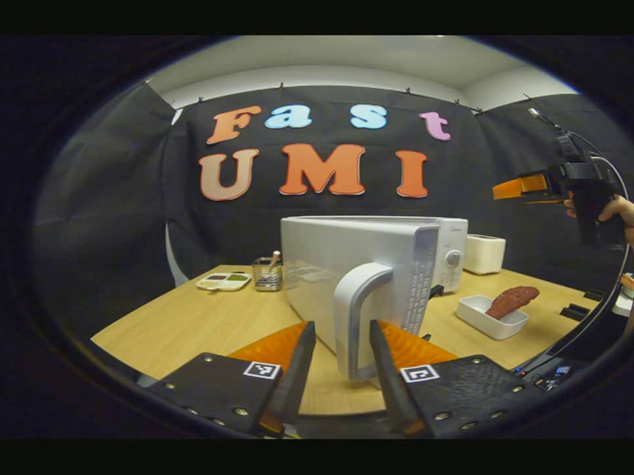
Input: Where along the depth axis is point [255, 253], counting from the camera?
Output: 100.4 cm
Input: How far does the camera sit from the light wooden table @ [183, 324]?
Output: 37.8 cm
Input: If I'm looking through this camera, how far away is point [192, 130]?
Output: 92.5 cm
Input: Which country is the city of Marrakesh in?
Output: Morocco
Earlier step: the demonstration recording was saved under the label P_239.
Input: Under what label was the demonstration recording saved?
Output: P_239
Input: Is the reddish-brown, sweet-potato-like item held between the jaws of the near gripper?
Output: No, it's in the white dish.
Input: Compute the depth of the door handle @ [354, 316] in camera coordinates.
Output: 14.7 cm
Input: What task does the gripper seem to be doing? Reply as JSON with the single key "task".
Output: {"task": "moving the microwave door by its handle"}
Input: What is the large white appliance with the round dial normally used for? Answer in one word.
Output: Heating
